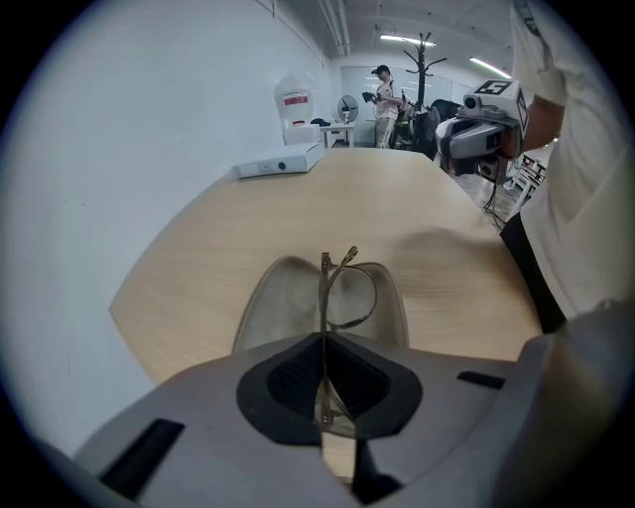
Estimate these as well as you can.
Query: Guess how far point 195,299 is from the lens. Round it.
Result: 8 in, roughly.
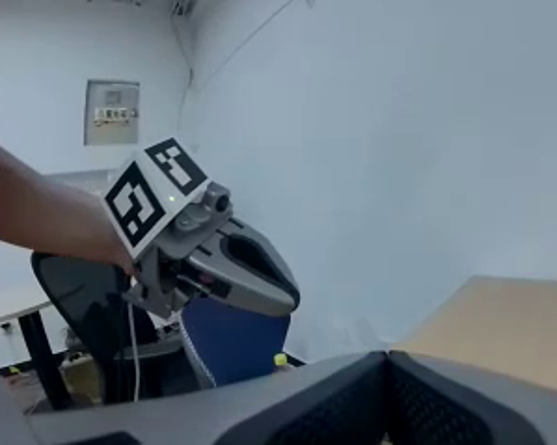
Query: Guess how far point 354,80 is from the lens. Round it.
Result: 41 in, roughly.
